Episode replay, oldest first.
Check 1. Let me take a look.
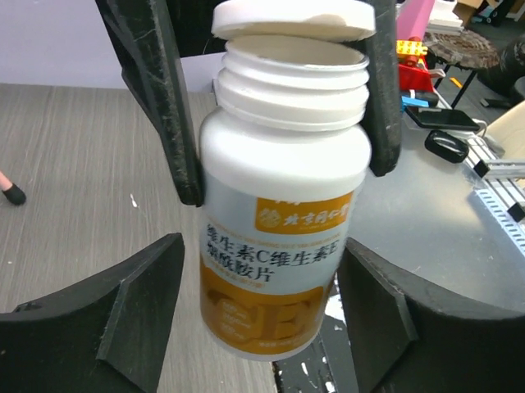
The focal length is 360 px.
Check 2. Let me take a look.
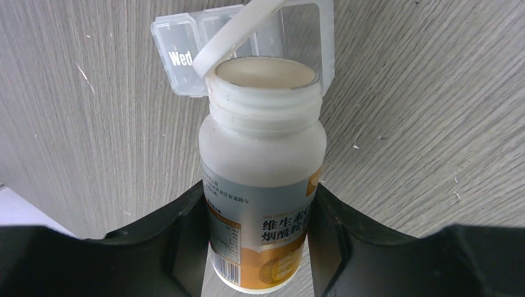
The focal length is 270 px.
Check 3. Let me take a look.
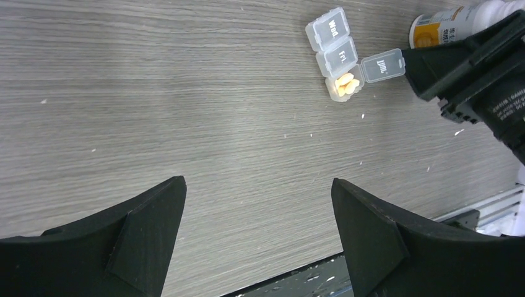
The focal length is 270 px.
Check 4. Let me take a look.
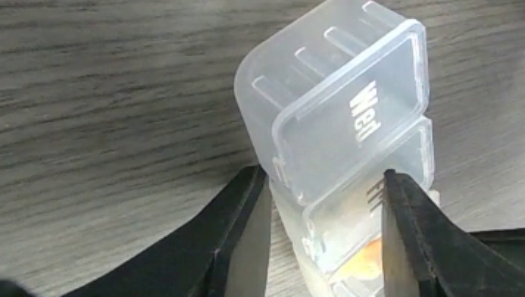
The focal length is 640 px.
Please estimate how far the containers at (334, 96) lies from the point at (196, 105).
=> 3.0 cm
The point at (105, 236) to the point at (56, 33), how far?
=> 4.8 cm
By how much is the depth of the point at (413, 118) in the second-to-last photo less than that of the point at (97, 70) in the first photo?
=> 28.8 cm
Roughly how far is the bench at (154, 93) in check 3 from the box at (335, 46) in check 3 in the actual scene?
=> 17.4 cm
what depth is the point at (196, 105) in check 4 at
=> 13.2 cm
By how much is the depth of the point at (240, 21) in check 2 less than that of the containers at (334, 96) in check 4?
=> 3.6 cm
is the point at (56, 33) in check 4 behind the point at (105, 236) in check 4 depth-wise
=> No
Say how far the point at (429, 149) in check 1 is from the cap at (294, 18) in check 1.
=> 76.2 cm
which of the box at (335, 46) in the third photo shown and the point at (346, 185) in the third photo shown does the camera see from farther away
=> The box at (335, 46) in the third photo shown
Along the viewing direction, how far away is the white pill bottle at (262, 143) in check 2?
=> 8.6 cm
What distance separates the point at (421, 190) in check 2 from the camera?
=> 14.3 cm
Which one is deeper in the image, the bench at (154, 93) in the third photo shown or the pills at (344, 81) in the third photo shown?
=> The pills
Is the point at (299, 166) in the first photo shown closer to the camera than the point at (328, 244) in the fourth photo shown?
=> Yes
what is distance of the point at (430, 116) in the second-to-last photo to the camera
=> 39.9 cm
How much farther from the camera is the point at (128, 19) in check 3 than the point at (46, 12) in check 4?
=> 9.4 cm
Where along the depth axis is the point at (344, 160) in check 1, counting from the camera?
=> 8.5 cm
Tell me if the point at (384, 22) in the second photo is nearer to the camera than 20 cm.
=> Yes
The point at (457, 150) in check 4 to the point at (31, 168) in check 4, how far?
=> 14.5 cm
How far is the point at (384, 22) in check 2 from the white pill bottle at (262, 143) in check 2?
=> 7.4 cm
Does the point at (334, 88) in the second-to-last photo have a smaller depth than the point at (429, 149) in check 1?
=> Yes
